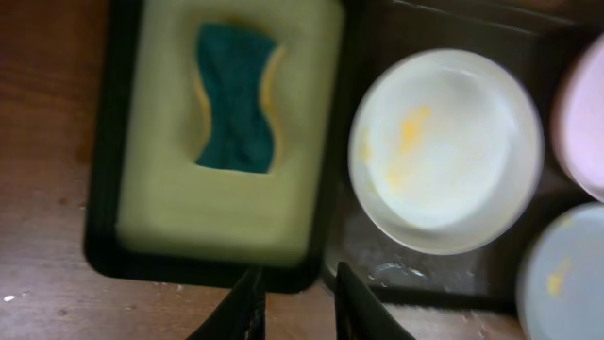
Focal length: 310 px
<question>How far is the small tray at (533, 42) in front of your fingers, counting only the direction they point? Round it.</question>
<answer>Close to 26 cm.</answer>
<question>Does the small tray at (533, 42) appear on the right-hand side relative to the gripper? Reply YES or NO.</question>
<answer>YES</answer>
